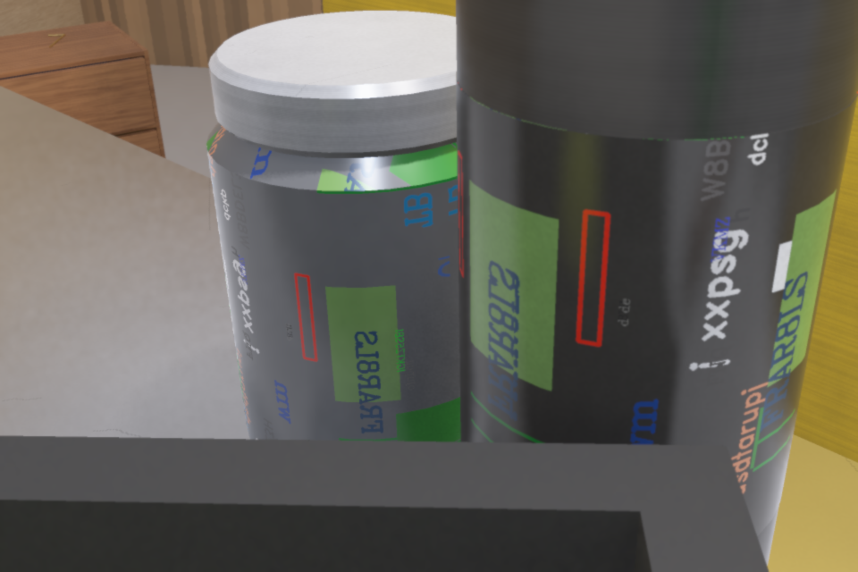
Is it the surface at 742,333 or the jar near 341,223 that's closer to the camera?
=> surface at 742,333
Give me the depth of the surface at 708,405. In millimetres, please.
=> 145
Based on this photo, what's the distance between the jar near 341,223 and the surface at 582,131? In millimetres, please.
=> 79
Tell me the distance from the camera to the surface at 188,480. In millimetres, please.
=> 130
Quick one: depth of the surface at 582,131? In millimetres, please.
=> 128
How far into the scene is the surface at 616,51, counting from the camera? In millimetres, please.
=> 121
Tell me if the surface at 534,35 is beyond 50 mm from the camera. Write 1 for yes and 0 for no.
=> 1
